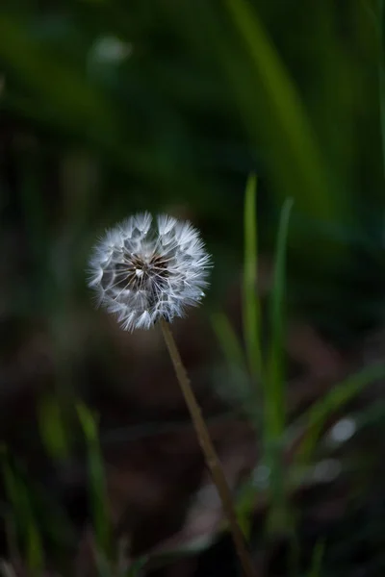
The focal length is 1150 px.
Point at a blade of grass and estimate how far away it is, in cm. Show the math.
Pixel: (275, 381)
Endpoints: (275, 528), (290, 199)
Size in pixels = √((290 − 275)² + (528 − 199)²) = 329 px
True size ≈ 11.5 cm
Distance = focal length × true size / size in pixels = 1150 × 11.5 / 329 = 40.2 cm
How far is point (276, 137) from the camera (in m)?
0.530
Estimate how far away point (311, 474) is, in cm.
43.8
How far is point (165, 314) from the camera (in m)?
0.330
